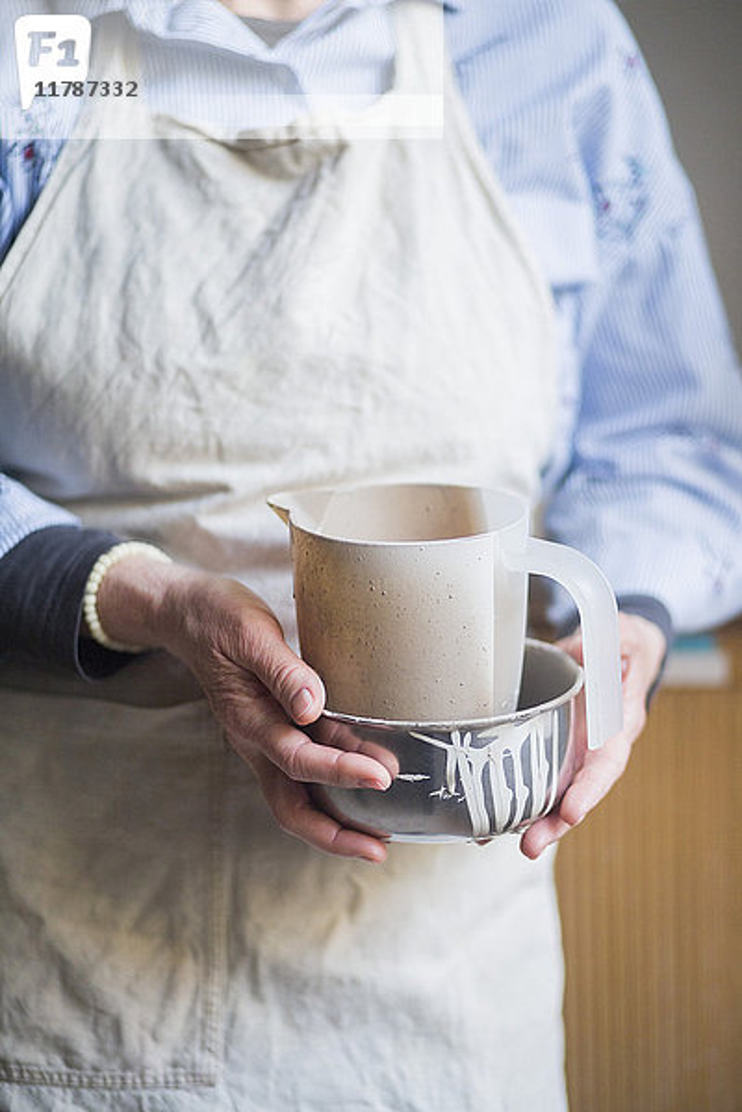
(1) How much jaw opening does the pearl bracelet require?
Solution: 5.2 centimetres
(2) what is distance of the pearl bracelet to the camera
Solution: 87.4 centimetres
